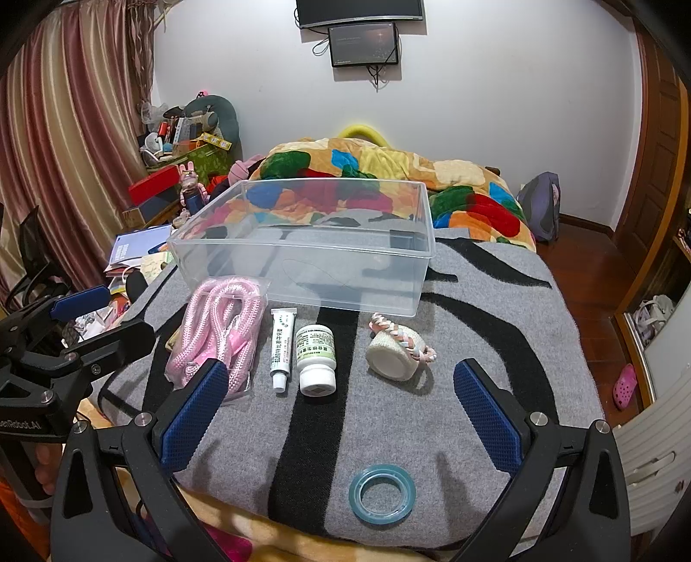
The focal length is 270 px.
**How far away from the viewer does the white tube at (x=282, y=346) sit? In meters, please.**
0.206 m

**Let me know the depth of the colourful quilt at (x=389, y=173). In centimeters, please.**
81.8 cm

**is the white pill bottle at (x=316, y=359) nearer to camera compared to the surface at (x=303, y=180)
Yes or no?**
Yes

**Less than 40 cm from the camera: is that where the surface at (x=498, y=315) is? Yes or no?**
Yes

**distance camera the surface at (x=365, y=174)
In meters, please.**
0.814 m

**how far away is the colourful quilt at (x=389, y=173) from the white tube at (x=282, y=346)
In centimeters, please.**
77.3 cm

